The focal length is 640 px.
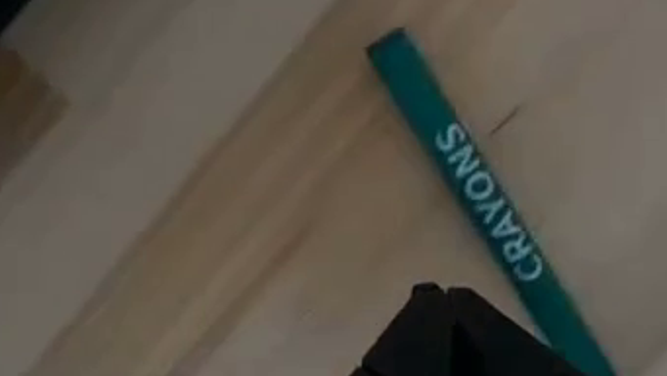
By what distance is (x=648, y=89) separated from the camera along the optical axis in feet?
0.365

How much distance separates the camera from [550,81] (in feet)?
0.368

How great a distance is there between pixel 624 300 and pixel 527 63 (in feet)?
0.162

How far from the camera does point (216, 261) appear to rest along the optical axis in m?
0.120

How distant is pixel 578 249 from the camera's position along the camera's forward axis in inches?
4.57

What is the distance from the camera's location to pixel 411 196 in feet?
0.382

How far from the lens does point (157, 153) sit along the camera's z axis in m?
0.118

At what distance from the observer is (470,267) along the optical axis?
11.8cm

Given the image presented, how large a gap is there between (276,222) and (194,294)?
0.069ft

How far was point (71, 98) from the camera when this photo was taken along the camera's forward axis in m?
0.118

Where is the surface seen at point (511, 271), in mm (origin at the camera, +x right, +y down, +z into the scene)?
(32, 15, 112)

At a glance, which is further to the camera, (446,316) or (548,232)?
(548,232)

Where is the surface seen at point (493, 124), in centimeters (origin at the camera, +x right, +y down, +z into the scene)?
(2.9, -1.2, 11.4)

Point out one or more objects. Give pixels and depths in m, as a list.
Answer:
- green crayon (491, 212): 0.110 m

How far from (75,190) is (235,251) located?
31 mm

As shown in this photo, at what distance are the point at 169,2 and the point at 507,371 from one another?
0.084 meters

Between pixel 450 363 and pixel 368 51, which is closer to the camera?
pixel 450 363
